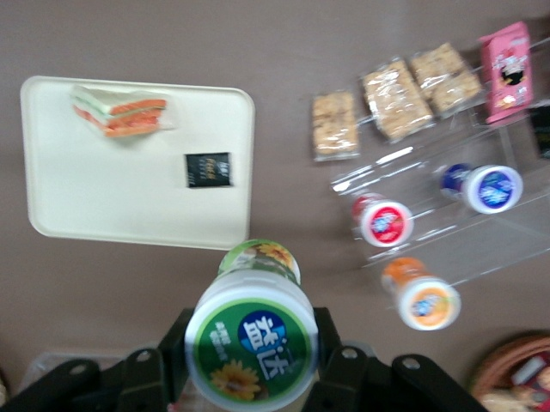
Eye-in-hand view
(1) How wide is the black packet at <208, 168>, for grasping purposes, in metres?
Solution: ~0.070 m.
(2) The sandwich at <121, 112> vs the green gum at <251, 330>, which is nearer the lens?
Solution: The green gum.
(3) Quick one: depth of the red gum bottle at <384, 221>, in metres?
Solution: ~0.383 m.
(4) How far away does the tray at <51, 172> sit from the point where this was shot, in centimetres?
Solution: ~56.1 cm.
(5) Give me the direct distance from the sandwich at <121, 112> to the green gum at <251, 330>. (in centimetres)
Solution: ~43.0 cm.
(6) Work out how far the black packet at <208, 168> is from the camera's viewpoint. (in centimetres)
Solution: ~52.2 cm.
